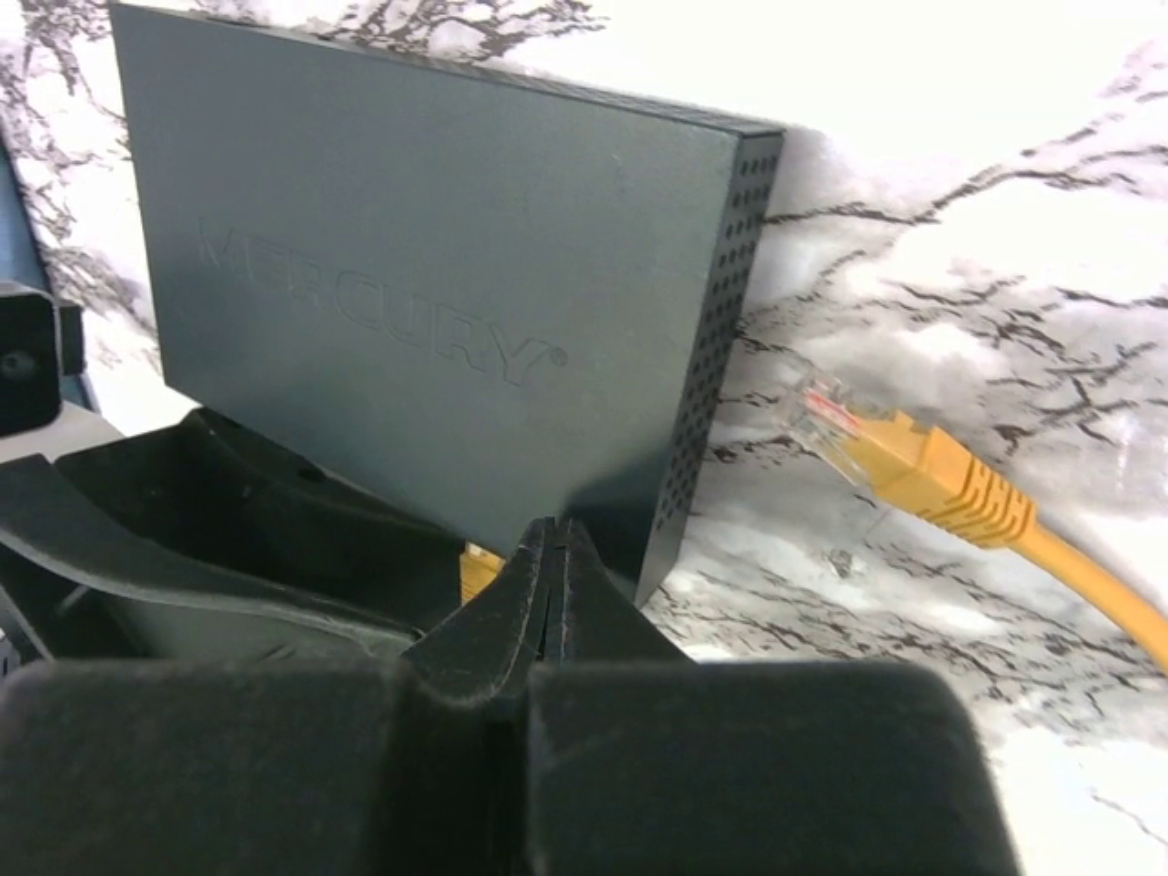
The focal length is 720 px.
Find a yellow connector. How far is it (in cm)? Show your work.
Location: (915, 466)
Edges: (965, 539), (1003, 476)
Apparent size = √((1003 - 965)² + (539 - 476)²) = 74 px
True size ≈ 1.2 cm
Depth = focal length × true size / apparent size = 720 × 1.2 / 74 = 11.7 cm
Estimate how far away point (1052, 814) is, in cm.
14.8
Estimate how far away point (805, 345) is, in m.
0.14
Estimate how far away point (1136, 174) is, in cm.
10.4
